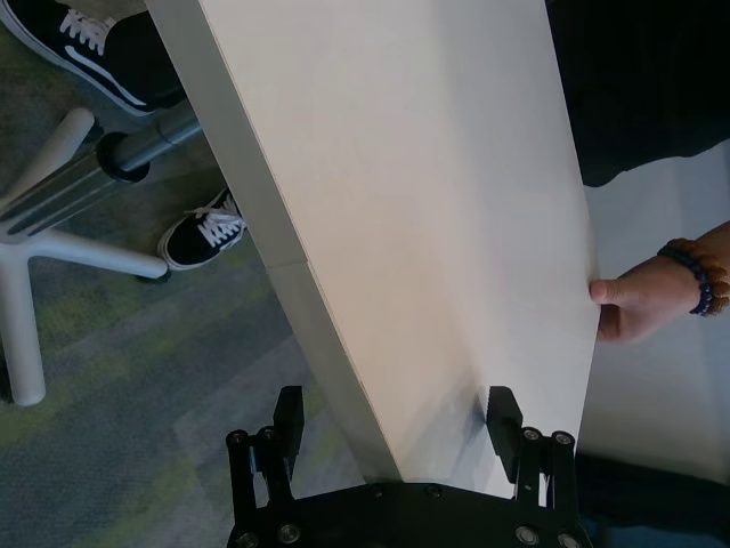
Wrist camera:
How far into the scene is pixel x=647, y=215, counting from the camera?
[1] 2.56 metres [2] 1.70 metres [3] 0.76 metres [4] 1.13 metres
4

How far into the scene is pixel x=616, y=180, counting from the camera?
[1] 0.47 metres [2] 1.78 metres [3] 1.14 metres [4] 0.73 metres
3

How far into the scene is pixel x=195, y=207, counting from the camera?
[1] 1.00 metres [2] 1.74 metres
1

